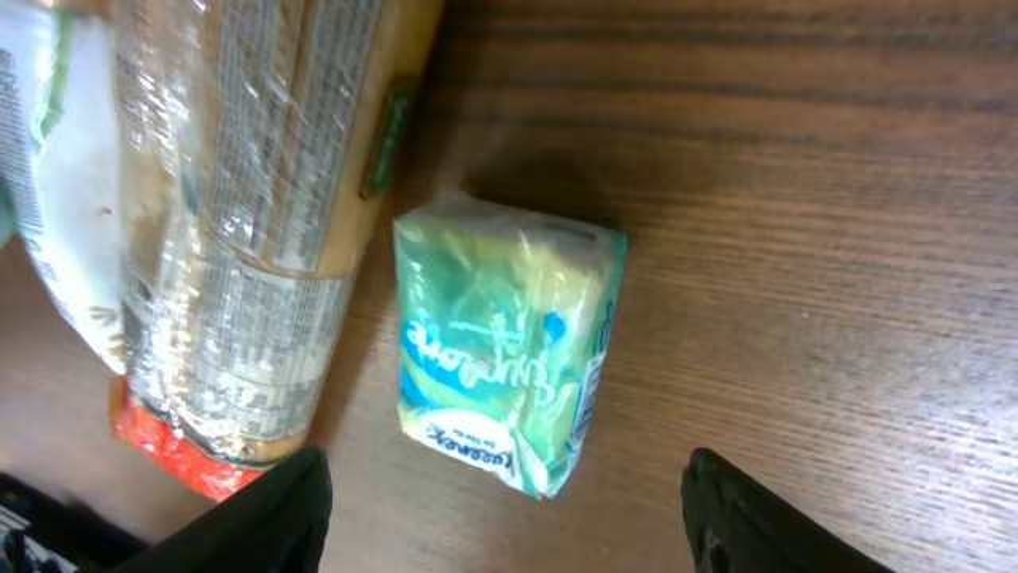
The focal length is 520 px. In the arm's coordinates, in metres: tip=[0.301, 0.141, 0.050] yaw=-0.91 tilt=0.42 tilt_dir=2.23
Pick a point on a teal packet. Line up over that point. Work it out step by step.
Teal packet: at (506, 271)
Spot straight below the gripper: (563, 376)
Error right in the image ≈ -0.015 m
Error up in the image ≈ 0.024 m
Image right, in the arm's axes = (cos(yaw), sin(yaw)) = (cos(-0.91), sin(-0.91)) = (0.614, -0.790)
Image up, in the arm's axes = (-sin(yaw), cos(yaw)) = (0.790, 0.614)
Move = error right × image right + error up × image up = -0.015 × (0.614, -0.790) + 0.024 × (0.790, 0.614) = (0.010, 0.027) m
New position = tip + move = (0.301, 0.141) + (0.010, 0.027) = (0.311, 0.168) m
Length of the move = √(0.010² + 0.027²) = 0.029 m
Lined up before moving (within 0.02 m)? 0.029 ≥ 0.02, so no
